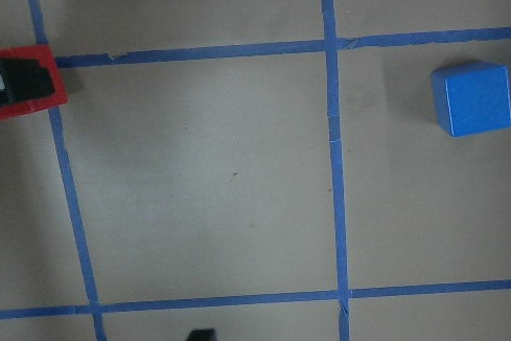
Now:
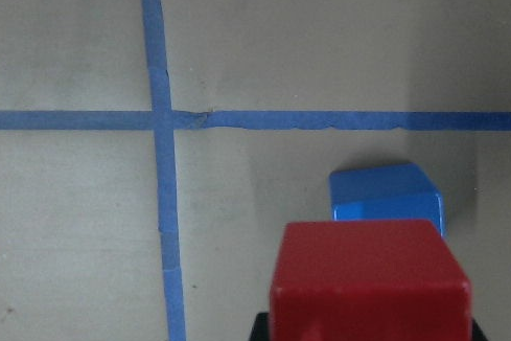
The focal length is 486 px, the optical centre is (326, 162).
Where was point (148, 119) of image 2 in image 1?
[322, 44]
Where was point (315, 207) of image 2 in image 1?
[423, 94]
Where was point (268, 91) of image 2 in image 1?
[393, 22]
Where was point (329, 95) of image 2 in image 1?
[430, 22]
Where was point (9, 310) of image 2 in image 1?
[235, 173]
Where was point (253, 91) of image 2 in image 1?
[384, 22]
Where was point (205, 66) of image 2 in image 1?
[356, 9]
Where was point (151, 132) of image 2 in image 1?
[323, 52]
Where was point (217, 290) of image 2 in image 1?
[363, 153]
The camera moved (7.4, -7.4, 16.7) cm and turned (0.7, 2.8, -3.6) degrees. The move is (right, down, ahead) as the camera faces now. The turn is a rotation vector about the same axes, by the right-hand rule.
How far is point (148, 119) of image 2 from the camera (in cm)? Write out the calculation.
In image 1: (322, 44)
Lens distortion: small
Corrected for the turn = (322, 44) rotated by (-0.7, -2.8, 3.6) degrees = (306, 49)
Shift in x = 306 - 148 = 158 px
Pixels from centre = 306 - 326 = -20 px
Depth = (focal length × move right - pixels from centre × move ahead) / shift = (486 × 7.4 - (-20) × 16.7) / 158 = (3596.4 - (-334)) / 158 = 3930.4 / 158 = 24.9 cm
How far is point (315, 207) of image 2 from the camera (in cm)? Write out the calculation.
In image 1: (423, 94)
Lens distortion: small
Corrected for the turn = (423, 94) rotated by (-0.7, -2.8, 3.6) degrees = (402, 106)
Shift in y = 106 - 207 = -101 px
Pixels from centre = 106 - 162 = -56 px
Depth = (focal length × move down - pixels from centre × move ahead) / shift = (486 × (-7.4) - (-56) × 16.7) / (-101) = (-3596.4 - (-935.2)) / (-101) = -2661.2 / (-101) = 26.3 cm
